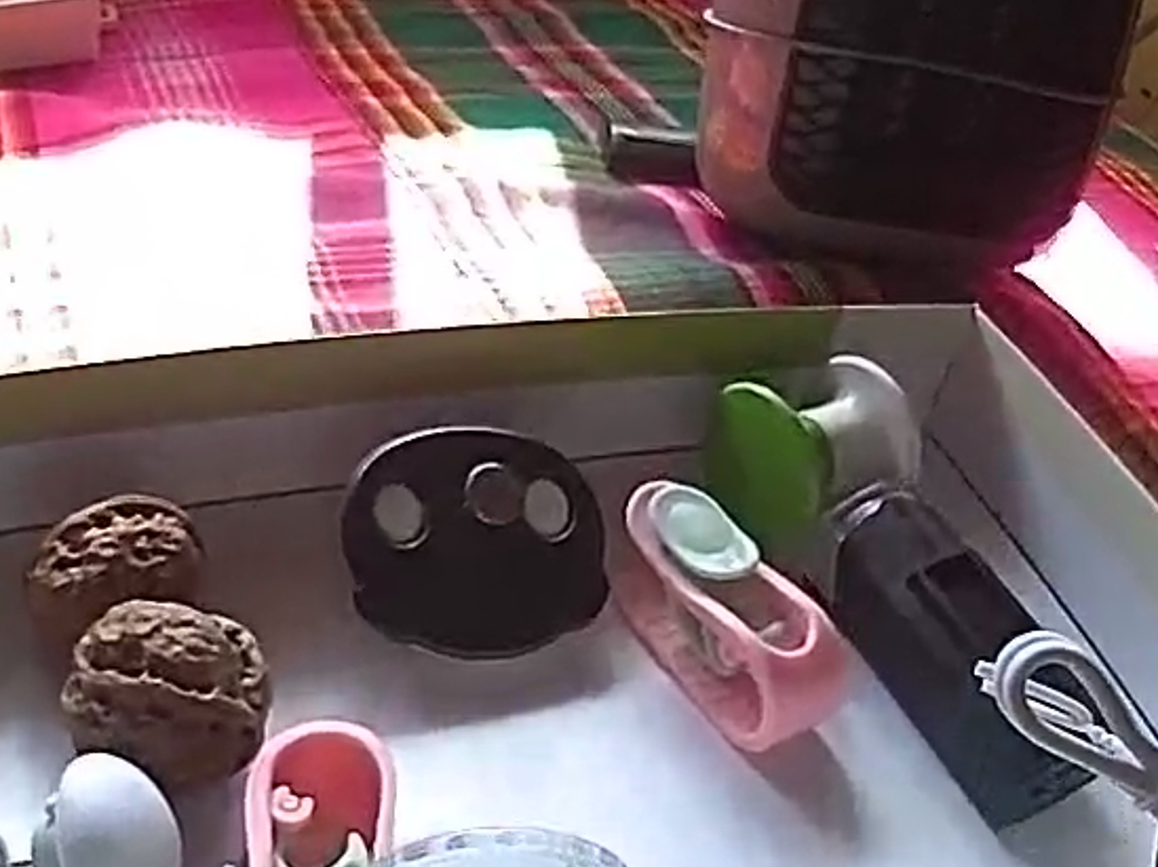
If the camera stays put, does the power strip at (5, 3) need to go right or left to end up horizontally centred?
(1) right
(2) left

1

State whether the pink clip at (743, 640) lies to the right or left of the power strip at (5, 3) as seen in the image.
(1) left
(2) right

2

To head to the pink clip at (743, 640), should the power strip at (5, 3) move down or up in the image?
(1) up
(2) down

2

If the gripper picked up the pink clip at (743, 640), would it bring it closer to the camera or farther from the camera to place it at the power strip at (5, 3)?
(1) farther
(2) closer

1

Would you say the pink clip at (743, 640) is narrower than 50 mm?
(1) Yes
(2) No

1

